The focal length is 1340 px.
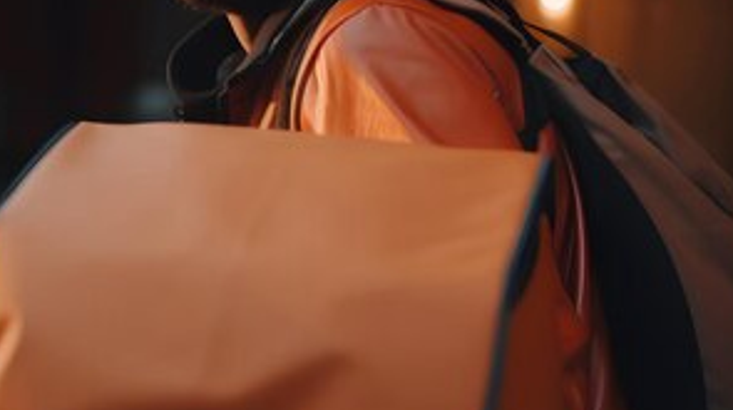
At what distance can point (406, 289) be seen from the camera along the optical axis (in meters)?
0.88

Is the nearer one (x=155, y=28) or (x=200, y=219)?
(x=200, y=219)

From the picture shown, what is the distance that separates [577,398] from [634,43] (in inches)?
146

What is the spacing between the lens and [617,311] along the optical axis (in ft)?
4.00

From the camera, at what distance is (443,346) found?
863 mm

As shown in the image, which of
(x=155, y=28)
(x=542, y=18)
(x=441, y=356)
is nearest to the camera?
(x=441, y=356)

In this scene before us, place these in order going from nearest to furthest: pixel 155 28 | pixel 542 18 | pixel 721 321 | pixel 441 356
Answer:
pixel 441 356
pixel 721 321
pixel 542 18
pixel 155 28

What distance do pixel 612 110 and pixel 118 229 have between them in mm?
609

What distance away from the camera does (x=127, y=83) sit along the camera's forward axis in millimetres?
7706

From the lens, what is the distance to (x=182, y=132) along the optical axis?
101cm

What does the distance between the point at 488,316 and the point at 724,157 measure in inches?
180

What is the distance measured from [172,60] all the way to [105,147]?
27.3 inches

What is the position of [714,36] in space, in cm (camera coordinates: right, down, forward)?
(136, -67, 542)

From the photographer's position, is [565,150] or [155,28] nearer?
[565,150]

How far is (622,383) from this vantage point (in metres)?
1.24

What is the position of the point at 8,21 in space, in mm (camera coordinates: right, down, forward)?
(-2051, -1053, 7504)

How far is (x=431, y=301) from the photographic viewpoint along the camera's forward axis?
874mm

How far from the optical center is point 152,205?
0.95 meters

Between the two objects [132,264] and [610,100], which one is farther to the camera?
[610,100]

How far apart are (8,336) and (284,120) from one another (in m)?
0.46

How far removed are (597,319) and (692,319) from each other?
0.08m

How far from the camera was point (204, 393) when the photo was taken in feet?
2.85

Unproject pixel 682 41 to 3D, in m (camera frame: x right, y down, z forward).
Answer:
(1.17, -0.61, 5.11)
